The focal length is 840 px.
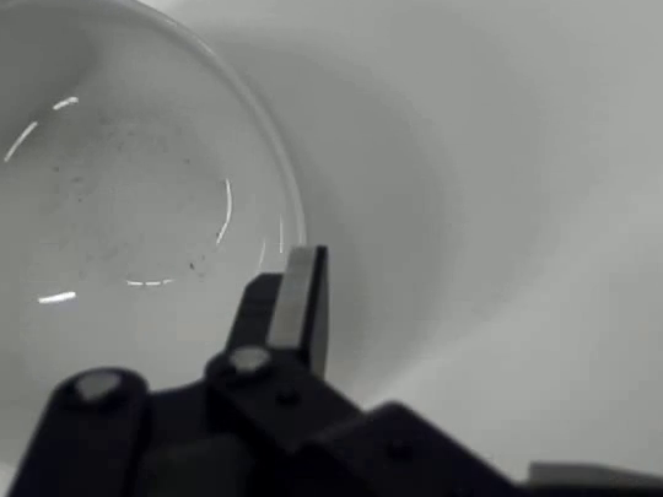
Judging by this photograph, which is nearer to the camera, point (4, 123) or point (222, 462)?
point (222, 462)

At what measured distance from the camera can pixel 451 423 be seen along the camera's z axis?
337 millimetres

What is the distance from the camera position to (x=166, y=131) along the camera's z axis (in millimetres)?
315

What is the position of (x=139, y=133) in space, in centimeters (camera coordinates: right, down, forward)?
(-7.2, -4.4, 31.7)

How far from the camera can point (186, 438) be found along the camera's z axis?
11.2 centimetres

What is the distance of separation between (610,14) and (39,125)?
21.2 centimetres

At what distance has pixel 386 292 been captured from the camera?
328mm

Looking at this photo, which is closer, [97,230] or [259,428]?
[259,428]

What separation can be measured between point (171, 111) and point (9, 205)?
0.070m

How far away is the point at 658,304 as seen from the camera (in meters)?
0.312

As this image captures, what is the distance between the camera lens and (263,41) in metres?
0.315

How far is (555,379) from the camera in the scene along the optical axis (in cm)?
32.5

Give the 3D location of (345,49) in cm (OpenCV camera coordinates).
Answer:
(0.6, -7.5, 31.0)

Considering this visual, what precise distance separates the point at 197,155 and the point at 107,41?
5.3 centimetres

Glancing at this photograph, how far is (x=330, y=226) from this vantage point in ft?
1.068

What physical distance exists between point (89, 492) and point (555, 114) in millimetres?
247

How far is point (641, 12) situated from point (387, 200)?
11.4cm

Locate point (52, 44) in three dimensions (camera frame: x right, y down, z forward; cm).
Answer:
(-9.4, -6.9, 28.3)

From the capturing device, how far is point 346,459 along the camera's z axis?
94 mm

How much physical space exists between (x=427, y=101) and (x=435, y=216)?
4.4cm
